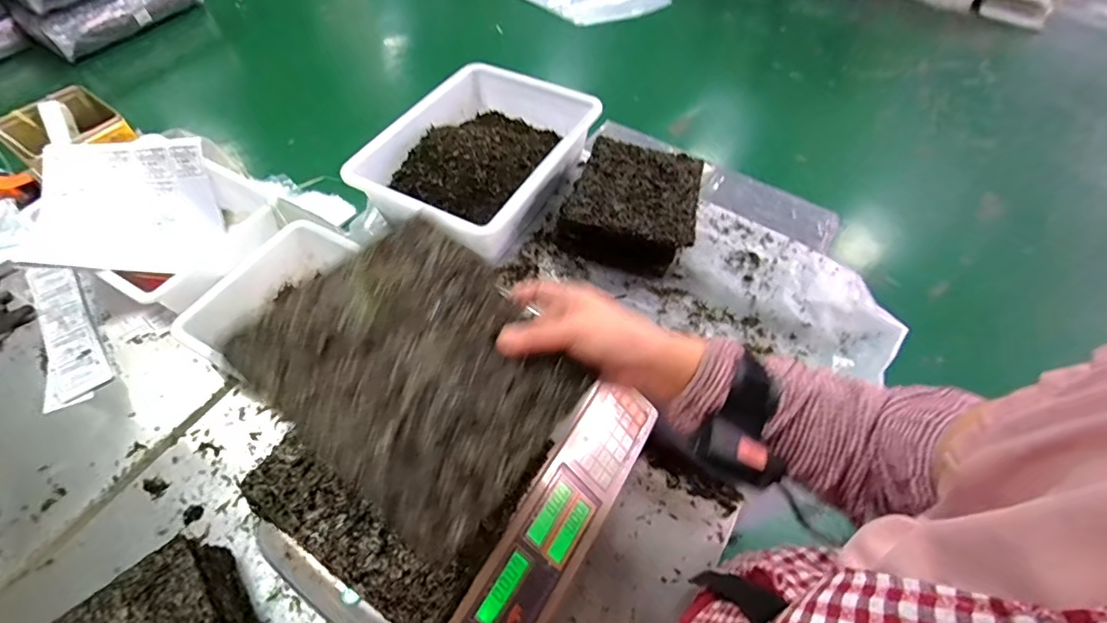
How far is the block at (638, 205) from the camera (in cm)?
78.5
